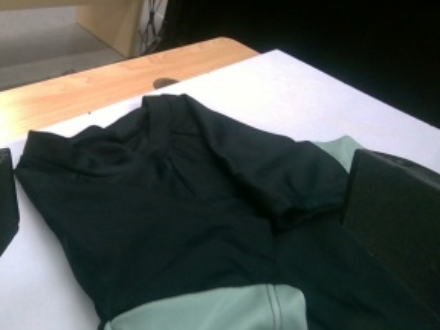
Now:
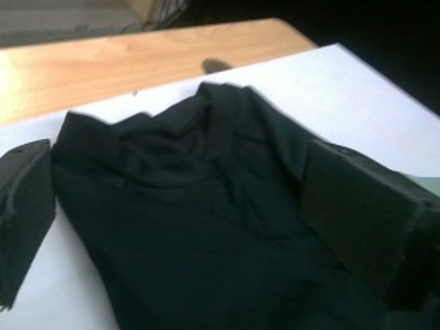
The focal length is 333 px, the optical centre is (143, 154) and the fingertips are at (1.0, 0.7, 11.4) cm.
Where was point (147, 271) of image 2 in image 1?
[86, 225]
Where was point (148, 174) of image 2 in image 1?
[96, 168]
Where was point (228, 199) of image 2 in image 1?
[158, 177]
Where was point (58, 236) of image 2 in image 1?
[26, 217]
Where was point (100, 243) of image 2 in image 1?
[52, 212]
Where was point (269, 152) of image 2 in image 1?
[201, 141]
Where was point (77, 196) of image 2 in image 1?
[37, 185]
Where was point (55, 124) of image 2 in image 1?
[23, 141]
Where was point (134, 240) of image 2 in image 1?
[78, 208]
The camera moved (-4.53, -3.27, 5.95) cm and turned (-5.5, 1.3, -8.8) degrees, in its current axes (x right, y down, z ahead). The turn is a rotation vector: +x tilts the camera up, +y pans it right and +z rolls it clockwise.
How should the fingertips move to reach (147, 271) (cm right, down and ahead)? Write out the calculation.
In image 1: (86, 225)
Lens distortion: small
With the camera's turn undone = (86, 225) rotated by (5.5, -1.3, 8.8) degrees = (71, 183)
Disparity in y = 183 − 271 = -88 px
Pixels from centre = 183 − 154 = 29 px
Depth = (focal length × move down − pixels from centre × move ahead) ÷ disparity = (333 × (-3.27) − 29 × 5.95) ÷ (-88) = (-1088.91 − 172.55) ÷ (-88) = -1261.46 ÷ (-88) = 14.3 cm
Right of the camera = (x − centre x) × depth ÷ focal length = (147 − 143) × 14.3 ÷ 333 = 0.2 cm
Down from the camera = (y − centre y) × depth ÷ focal length = (271 − 154) × 14.3 ÷ 333 = 5.0 cm
From the fingertips = (right, down, depth) − fingertips = (0.2, 5.0, 14.3) − (1.0, 0.7, 11.4) = (-0.8, 4.3, 2.9) cm
Between the fingers? no
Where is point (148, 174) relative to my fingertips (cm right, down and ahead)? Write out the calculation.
In image 1: (96, 168)
Lens distortion: small
With the camera's turn undone = (96, 168) rotated by (5.5, -1.3, 8.8) degrees = (89, 128)
Disparity in x = 89 − 148 = -59 px
Pixels from centre = 89 − 143 = -54 px
Depth = (focal length × move right − pixels from centre × move ahead) ÷ disparity = (333 × (-4.53) − (-54) × 5.95) ÷ (-59) = (-1508.49 − (-321.3)) ÷ (-59) = -1187.19 ÷ (-59) = 20.1 cm
Right of the camera = (x − centre x) × depth ÷ focal length = (148 − 143) × 20.1 ÷ 333 = 0.3 cm
Down from the camera = (y − centre y) × depth ÷ focal length = (174 − 154) × 20.1 ÷ 333 = 1.2 cm
From the fingertips = (right, down, depth) − fingertips = (0.3, 1.2, 20.1) − (1.0, 0.7, 11.4) = (-0.7, 0.5, 8.7) cm
Between the fingers? no
